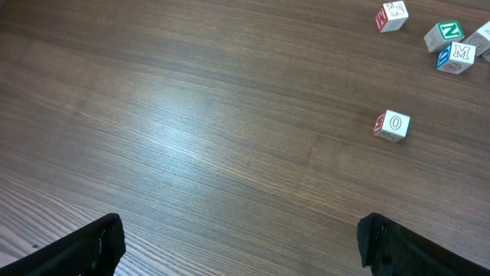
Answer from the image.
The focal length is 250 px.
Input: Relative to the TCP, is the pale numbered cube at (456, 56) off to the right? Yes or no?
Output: yes
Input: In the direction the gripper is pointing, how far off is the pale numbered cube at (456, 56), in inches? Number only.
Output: 11.8
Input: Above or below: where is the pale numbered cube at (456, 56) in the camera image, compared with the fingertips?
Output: above
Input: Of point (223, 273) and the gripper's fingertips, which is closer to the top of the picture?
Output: the gripper's fingertips
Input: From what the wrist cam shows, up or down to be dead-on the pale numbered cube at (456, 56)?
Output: up
